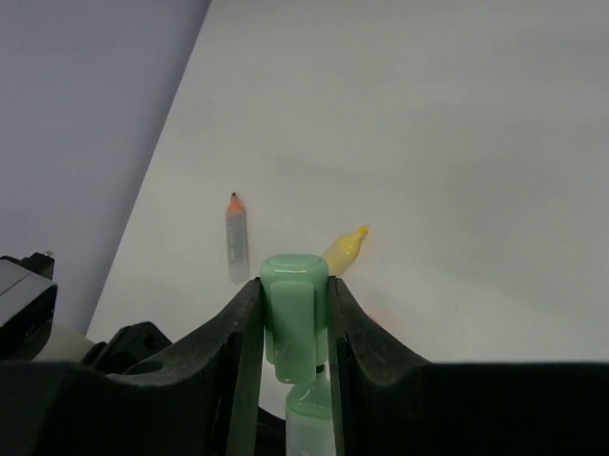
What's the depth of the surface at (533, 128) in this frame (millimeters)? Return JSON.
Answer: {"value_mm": 283}
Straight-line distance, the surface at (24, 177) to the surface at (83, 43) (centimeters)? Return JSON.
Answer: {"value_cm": 19.1}
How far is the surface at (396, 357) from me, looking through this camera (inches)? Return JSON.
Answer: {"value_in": 3.1}
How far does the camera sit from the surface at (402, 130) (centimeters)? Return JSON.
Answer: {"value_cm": 35.2}
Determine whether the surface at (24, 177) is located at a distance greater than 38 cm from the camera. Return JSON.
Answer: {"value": true}
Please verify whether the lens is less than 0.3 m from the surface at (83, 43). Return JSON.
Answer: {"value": false}
